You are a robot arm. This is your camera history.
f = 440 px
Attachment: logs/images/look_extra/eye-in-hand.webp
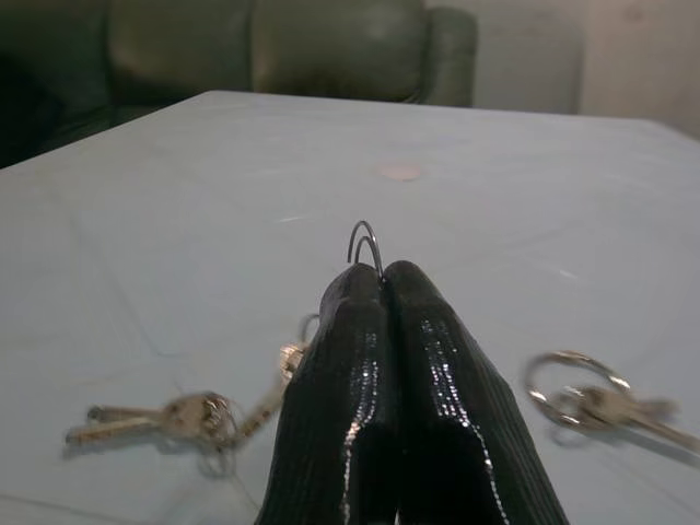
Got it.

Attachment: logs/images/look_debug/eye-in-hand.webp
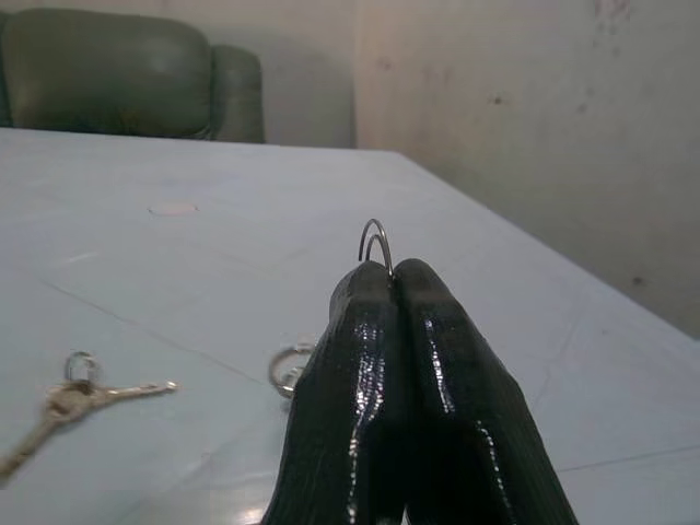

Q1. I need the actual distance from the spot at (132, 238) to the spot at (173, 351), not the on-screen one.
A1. 8 inches

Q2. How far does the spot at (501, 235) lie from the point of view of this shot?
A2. 20 inches

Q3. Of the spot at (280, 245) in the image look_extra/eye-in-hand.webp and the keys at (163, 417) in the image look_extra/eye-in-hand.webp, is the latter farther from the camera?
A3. no

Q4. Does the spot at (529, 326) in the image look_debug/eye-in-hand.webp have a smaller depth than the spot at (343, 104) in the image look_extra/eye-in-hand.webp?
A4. yes

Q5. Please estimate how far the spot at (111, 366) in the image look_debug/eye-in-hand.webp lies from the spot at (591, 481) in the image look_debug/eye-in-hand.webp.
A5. 10 inches

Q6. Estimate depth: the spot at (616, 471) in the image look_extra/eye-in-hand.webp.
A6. 6 inches

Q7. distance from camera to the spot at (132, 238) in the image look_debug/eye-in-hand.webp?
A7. 16 inches

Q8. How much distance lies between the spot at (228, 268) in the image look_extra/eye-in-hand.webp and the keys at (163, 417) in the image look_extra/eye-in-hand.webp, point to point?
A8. 4 inches

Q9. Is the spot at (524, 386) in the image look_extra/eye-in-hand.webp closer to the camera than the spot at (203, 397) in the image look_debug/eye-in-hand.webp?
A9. yes

